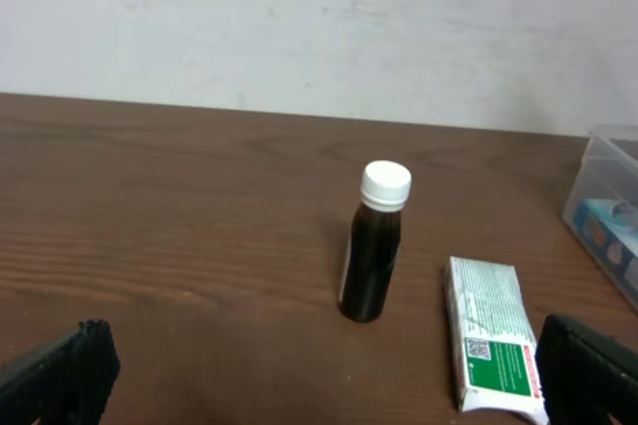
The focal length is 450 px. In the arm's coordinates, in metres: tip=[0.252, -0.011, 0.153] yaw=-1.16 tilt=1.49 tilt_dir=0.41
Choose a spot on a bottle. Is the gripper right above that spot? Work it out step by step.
Bottle: at (375, 235)
Where the gripper would land: below the picture
Gap right in the picture ≈ 0.048 m
Gap up in the picture ≈ 0.159 m
Picture right, in the arm's axes = (cos(yaw), sin(yaw)) = (cos(-1.16), sin(-1.16)) = (0.399, -0.917)
Picture up, in the arm's axes = (-sin(yaw), cos(yaw)) = (0.917, 0.399)
Move = gap right × picture right + gap up × picture up = 0.048 × (0.399, -0.917) + 0.159 × (0.917, 0.399) = (0.165, 0.019) m
Target = tip + move = (0.252, -0.011) + (0.165, 0.019) = (0.417, 0.008) m
Distance to move = √(0.165² + 0.019²) = 0.166 m
Lined up (within 0.02 m)? 0.166 ≥ 0.02, so no
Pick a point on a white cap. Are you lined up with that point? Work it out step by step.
White cap: at (387, 174)
Where the gripper would land: below the picture
Gap right in the picture ≈ 0.050 m
Gap up in the picture ≈ 0.171 m
Picture right, in the arm's axes = (cos(yaw), sin(yaw)) = (cos(-1.16), sin(-1.16)) = (0.399, -0.917)
Picture up, in the arm's axes = (-sin(yaw), cos(yaw)) = (0.917, 0.399)
Move = gap right × picture right + gap up × picture up = 0.050 × (0.399, -0.917) + 0.171 × (0.917, 0.399) = (0.177, 0.022) m
Target = tip + move = (0.252, -0.011) + (0.177, 0.022) = (0.429, 0.011) m
Distance to move = √(0.177² + 0.022²) = 0.178 m
Lined up (within 0.02 m)? 0.178 ≥ 0.02, so no
